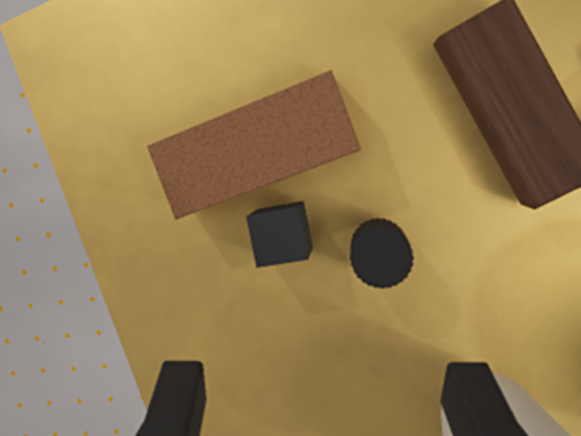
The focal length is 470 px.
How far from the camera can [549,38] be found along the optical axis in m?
0.214

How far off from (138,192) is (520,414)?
0.206 metres

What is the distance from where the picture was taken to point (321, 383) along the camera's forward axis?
0.839 ft

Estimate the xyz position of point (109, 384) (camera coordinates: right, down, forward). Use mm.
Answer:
(-104, 95, 275)

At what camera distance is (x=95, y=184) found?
257mm

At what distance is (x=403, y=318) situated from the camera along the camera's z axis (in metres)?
0.244

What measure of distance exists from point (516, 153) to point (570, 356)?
0.106 m

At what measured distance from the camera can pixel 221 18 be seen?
23.3cm

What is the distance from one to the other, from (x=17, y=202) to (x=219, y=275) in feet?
0.407

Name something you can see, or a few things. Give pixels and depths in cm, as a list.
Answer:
- box [255, 146]: 21.4 cm
- block [279, 235]: 22.1 cm
- cap [381, 254]: 21.3 cm

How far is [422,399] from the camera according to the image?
249mm

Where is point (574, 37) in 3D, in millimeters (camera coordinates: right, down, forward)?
(129, -82, 213)

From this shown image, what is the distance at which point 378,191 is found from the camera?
0.774 feet

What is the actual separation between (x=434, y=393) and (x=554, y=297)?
2.96 inches

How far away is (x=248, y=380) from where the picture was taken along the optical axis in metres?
0.261
